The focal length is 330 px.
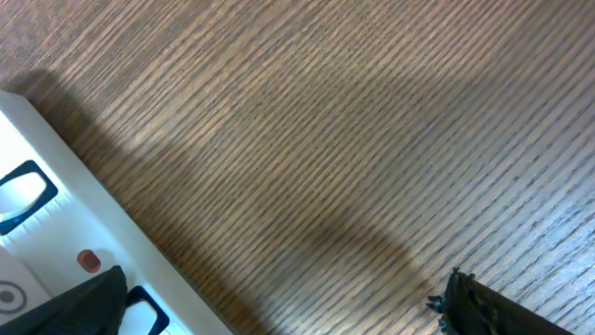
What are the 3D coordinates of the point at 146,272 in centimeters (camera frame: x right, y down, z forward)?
(-4.8, 3.3, 10.2)

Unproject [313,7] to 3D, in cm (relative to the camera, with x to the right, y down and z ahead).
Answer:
(0.5, -5.6, 11.5)

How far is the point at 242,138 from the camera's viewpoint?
0.383 feet

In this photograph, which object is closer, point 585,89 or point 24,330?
point 24,330

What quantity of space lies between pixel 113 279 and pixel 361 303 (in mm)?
77

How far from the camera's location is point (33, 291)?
0.263ft

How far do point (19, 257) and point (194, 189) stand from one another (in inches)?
2.14

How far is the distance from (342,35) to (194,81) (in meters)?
0.06

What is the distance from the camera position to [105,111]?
0.12 m

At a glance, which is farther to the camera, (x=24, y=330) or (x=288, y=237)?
(x=288, y=237)

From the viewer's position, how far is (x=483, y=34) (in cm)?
10.9

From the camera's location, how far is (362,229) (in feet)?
0.37

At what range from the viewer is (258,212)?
0.12 meters

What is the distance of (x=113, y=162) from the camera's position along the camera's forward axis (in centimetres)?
12.1

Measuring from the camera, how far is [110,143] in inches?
4.77

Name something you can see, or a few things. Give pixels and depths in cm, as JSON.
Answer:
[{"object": "rocker switch", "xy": [15, 197], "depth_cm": 9.8}]

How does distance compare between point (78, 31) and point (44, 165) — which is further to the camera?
point (78, 31)
